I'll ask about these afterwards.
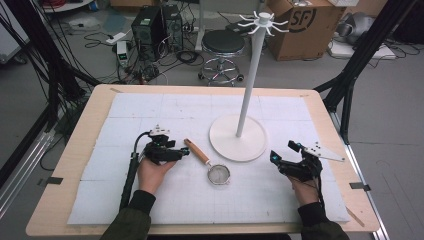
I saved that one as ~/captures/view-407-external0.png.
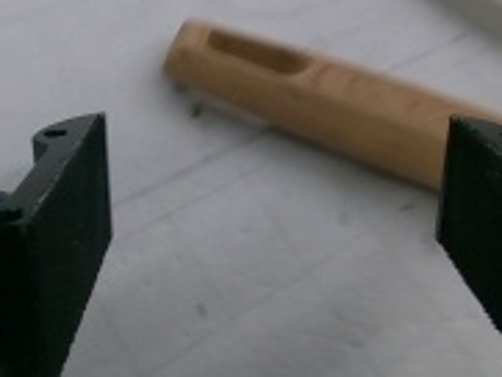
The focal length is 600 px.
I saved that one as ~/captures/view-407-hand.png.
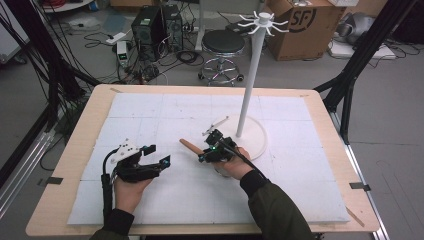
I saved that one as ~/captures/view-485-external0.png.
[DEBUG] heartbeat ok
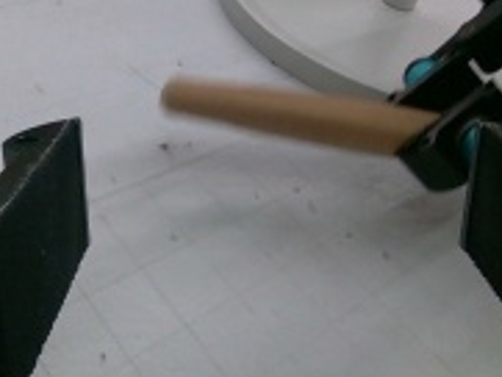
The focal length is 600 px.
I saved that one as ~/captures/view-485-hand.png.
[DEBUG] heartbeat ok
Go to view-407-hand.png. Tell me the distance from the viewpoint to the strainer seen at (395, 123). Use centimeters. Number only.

13.1

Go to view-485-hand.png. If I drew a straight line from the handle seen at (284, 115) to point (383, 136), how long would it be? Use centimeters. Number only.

3.5

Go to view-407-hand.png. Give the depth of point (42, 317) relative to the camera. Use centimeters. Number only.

6.8

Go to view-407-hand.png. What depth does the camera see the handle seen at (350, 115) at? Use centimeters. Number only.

13.1

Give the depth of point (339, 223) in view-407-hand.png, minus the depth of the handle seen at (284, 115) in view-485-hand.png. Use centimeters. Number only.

-7.5

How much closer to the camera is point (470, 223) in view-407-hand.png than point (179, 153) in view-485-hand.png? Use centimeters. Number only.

13.6

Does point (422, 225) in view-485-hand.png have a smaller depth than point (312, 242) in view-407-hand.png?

No.

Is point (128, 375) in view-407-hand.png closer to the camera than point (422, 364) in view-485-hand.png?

Yes.

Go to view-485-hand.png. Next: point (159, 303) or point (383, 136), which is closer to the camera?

point (159, 303)

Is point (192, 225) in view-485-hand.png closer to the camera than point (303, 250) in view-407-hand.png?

No.

